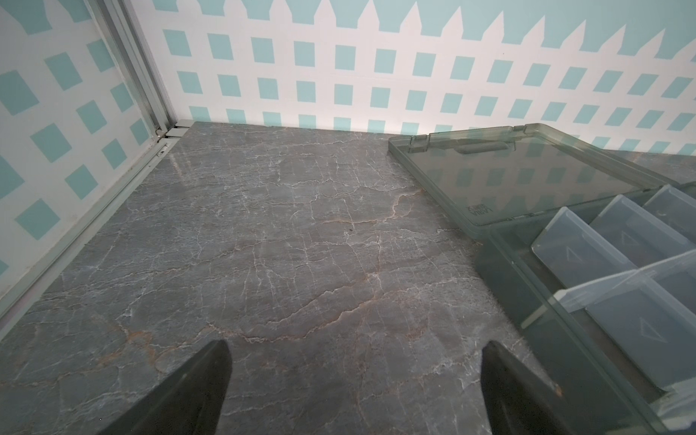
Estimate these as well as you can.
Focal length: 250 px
[request] Of pixel (448, 354) and pixel (157, 15), which is a longer way from the camera?
[reply] Measured from the camera, the farther of pixel (448, 354) and pixel (157, 15) is pixel (157, 15).
[request] Which one is deeper in the image, pixel (98, 418) or pixel (550, 90)?
[reply] Between pixel (550, 90) and pixel (98, 418), the greater distance from the camera belongs to pixel (550, 90).
[request] What's the camera depth reading for pixel (455, 330) in inches?
[reply] The z-distance from the camera to pixel (455, 330) is 7.9 in.
[request] How far is pixel (498, 376) from me, looking through this camera in inches?
[reply] Pixel (498, 376) has a depth from the camera of 3.2 in.
[request] I need the actual distance from pixel (498, 376) to pixel (550, 90), not the on-screen one. Use inches.
[reply] The distance separating pixel (498, 376) and pixel (550, 90) is roughly 19.4 in.
[request] camera to pixel (108, 299) distance pls
Use inches.
[reply] In camera coordinates, pixel (108, 299) has a depth of 7.9 in.
